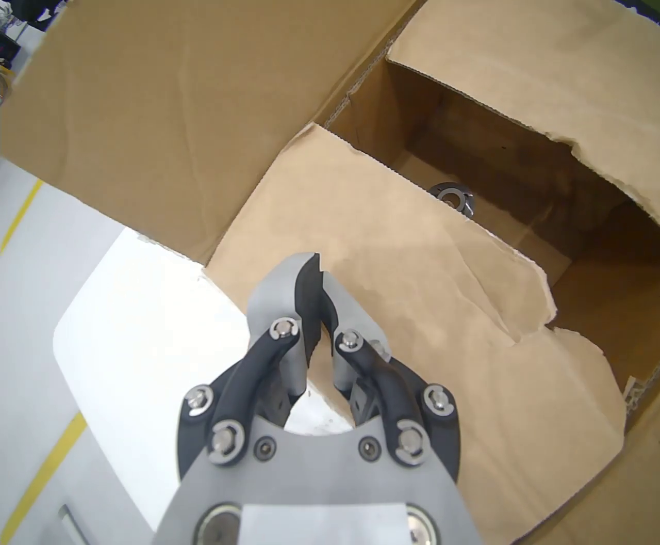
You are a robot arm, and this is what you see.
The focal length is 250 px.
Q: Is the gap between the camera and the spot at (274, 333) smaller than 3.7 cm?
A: no
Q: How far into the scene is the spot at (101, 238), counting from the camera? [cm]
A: about 126.6 cm
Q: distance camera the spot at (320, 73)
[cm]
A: about 15.2 cm
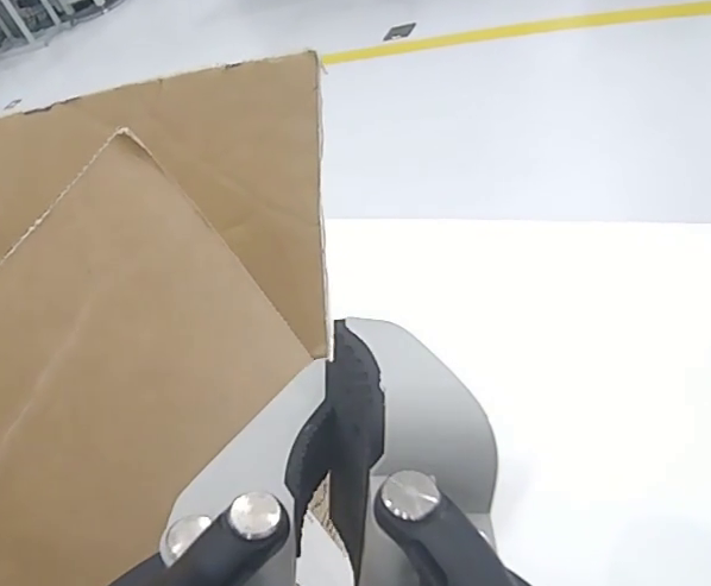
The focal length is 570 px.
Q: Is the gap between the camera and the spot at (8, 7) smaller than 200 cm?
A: no
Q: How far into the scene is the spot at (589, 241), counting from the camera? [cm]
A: about 45.3 cm
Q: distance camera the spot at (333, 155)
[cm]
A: about 196.5 cm
